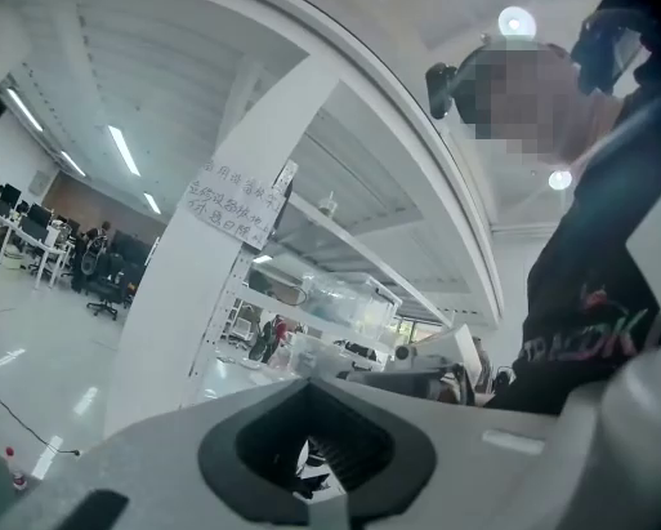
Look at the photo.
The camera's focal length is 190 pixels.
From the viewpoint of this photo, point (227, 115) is 132 cm away.
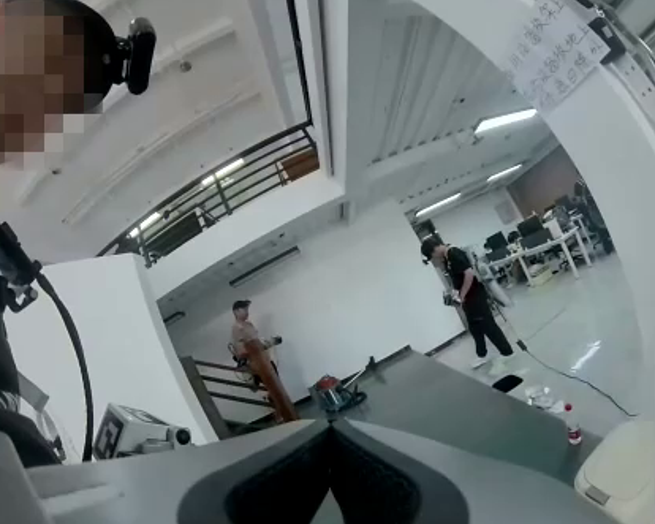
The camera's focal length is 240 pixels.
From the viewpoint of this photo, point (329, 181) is 304 cm away.
